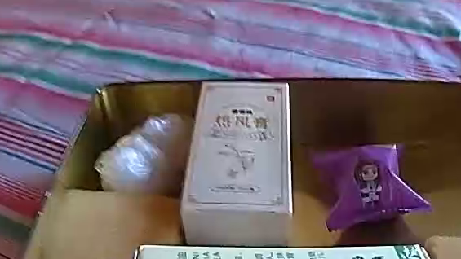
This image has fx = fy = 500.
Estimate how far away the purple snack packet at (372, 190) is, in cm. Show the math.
Physical size ≈ 4.0 cm
Endpoints: (363, 146), (379, 219)
Size in the image = √((379 - 363)² + (219 - 146)²) = 75 px
Depth = focal length × physical size / size in the image = 500 × 4.0 / 75 = 26.7 cm
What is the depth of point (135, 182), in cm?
24.7
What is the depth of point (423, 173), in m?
0.304
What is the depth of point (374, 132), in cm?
31.4
